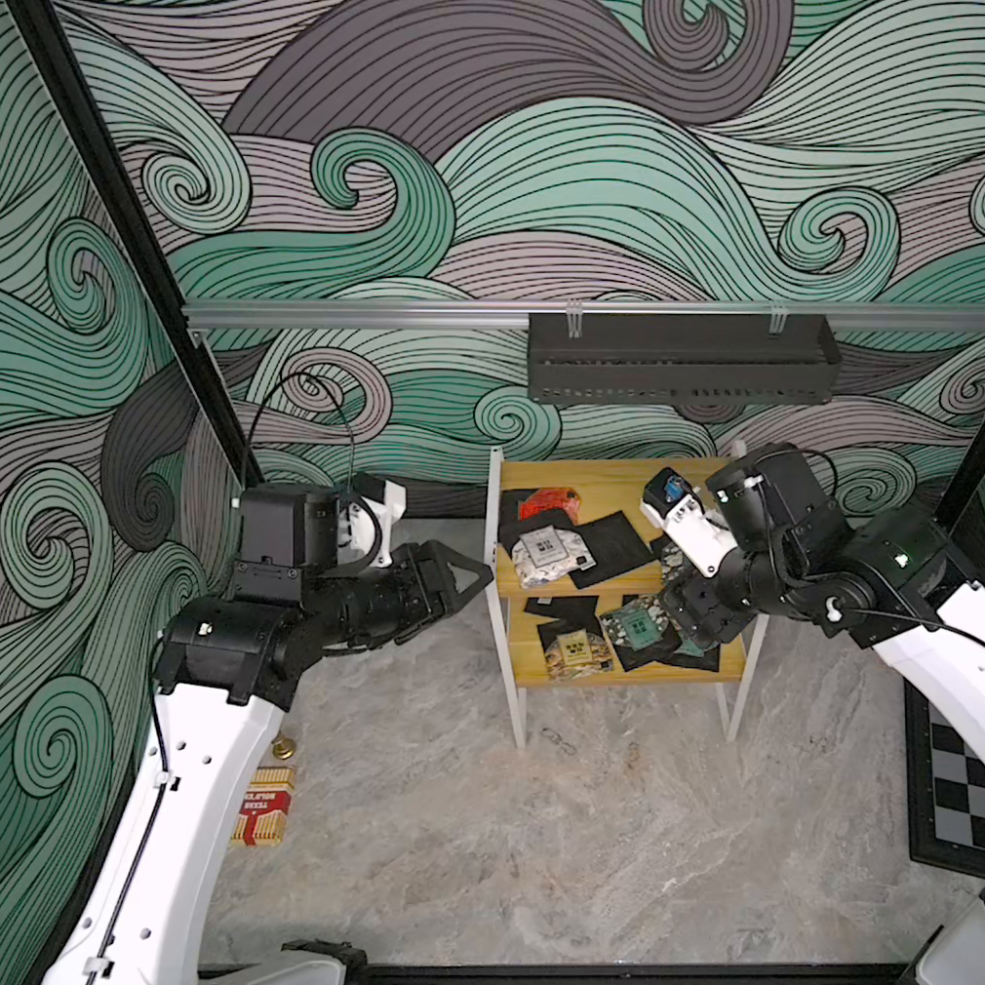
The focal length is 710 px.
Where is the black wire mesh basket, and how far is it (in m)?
(584, 358), 0.971 m
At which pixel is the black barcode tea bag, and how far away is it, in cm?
(571, 618), 90.1 cm
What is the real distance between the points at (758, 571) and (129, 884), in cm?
44.4
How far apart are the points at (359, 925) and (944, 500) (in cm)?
112.7
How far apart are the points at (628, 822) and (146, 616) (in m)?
0.68
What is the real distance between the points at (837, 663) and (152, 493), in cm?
98.6
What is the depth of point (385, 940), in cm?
80.9
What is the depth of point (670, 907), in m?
0.83
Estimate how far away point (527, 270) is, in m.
0.96
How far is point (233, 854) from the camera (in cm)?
86.6
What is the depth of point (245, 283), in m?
0.95
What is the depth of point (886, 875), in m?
0.85
